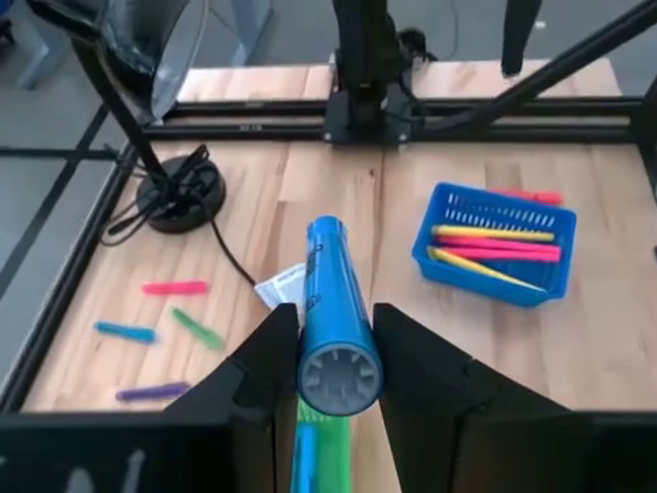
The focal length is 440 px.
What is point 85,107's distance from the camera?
7.102 ft

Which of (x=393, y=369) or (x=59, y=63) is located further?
(x=59, y=63)

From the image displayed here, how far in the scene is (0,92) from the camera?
2.307m

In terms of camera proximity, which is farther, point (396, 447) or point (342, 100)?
point (342, 100)

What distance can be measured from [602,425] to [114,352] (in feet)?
1.851

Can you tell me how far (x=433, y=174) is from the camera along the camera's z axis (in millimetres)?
619

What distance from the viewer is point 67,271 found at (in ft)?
1.868

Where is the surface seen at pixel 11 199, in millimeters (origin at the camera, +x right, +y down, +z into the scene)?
(-1402, -209, 1854)

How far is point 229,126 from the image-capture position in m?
0.690

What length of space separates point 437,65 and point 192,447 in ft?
2.608

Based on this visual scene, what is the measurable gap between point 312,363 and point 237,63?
2.320 m

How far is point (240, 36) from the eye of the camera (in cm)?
223.3

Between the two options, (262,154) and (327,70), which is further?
(327,70)

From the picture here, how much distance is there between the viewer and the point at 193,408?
5.8cm

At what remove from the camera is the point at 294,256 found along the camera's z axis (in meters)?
0.567

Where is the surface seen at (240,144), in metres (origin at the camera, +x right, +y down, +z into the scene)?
(-0.139, -0.159, 0.687)

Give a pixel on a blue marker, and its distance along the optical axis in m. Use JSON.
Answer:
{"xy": [329, 308], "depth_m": 0.104}

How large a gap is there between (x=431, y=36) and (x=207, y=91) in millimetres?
1774
